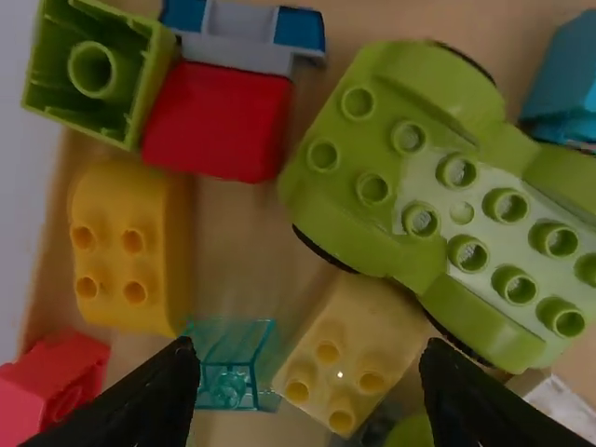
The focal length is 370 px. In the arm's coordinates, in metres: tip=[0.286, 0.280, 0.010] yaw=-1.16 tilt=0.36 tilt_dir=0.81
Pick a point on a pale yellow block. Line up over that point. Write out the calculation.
Pale yellow block: at (335, 358)
Spot straight below the gripper: (316, 330)
Offset right in the picture ≈ 0.006 m
Offset up in the picture ≈ -0.008 m
Picture right, in the arm's axes = (cos(yaw), sin(yaw)) = (cos(-1.16), sin(-1.16)) = (0.399, -0.917)
Picture up, in the arm's axes = (-sin(yaw), cos(yaw)) = (0.917, 0.399)
Move = offset right × picture right + offset up × picture up = 0.006 × (0.399, -0.917) + (-0.008) × (0.917, 0.399) = (-0.005, -0.009) m
Goal = tip + move = (0.286, 0.280) + (-0.005, -0.009) = (0.281, 0.271) m
Length of the move = √((-0.005)² + (-0.009)²) = 0.010 m
Lined up before moving (within 0.02 m)? 0.010 < 0.02, so yes
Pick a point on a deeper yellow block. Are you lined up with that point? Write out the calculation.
Deeper yellow block: at (127, 247)
Spot straight below the gripper: (316, 330)
Offset right in the picture ≈ -0.059 m
Offset up in the picture ≈ 0.026 m
Picture right, in the arm's axes = (cos(yaw), sin(yaw)) = (cos(-1.16), sin(-1.16)) = (0.399, -0.917)
Picture up, in the arm's axes = (-sin(yaw), cos(yaw)) = (0.917, 0.399)
Move = offset right × picture right + offset up × picture up = -0.059 × (0.399, -0.917) + 0.026 × (0.917, 0.399) = (0.000, 0.064) m
Goal = tip + move = (0.286, 0.280) + (0.000, 0.064) = (0.286, 0.344) m
Length of the move = √(0.000² + 0.064²) = 0.064 m
Lined up (within 0.02 m)? 0.064 ≥ 0.02, so no
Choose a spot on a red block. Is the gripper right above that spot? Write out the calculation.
Red block: at (218, 121)
Spot straight below the gripper: (316, 330)
Offset right in the picture ≈ -0.023 m
Offset up in the picture ≈ 0.061 m
Picture right, in the arm's axes = (cos(yaw), sin(yaw)) = (cos(-1.16), sin(-1.16)) = (0.399, -0.917)
Picture up, in the arm's axes = (-sin(yaw), cos(yaw)) = (0.917, 0.399)
Move = offset right × picture right + offset up × picture up = -0.023 × (0.399, -0.917) + 0.061 × (0.917, 0.399) = (0.047, 0.045) m
Goal = tip + move = (0.286, 0.280) + (0.047, 0.045) = (0.333, 0.325) m
Length of the move = √(0.047² + 0.045²) = 0.065 m
Lined up (within 0.02 m)? 0.065 ≥ 0.02, so no
